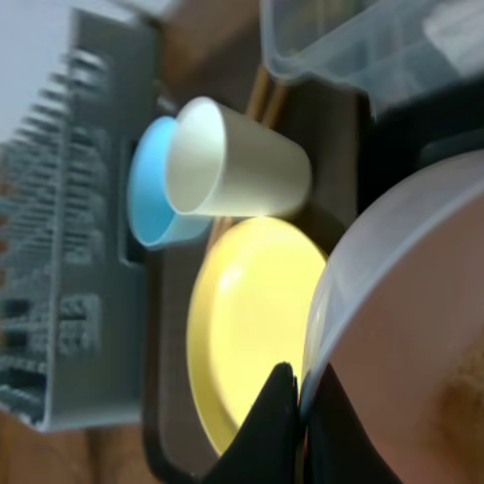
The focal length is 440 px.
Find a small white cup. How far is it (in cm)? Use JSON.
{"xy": [237, 167], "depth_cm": 26.0}
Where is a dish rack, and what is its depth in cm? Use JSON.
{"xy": [61, 308], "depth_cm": 43.5}
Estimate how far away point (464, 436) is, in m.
0.145
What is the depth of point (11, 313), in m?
0.801
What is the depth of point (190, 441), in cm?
39.8
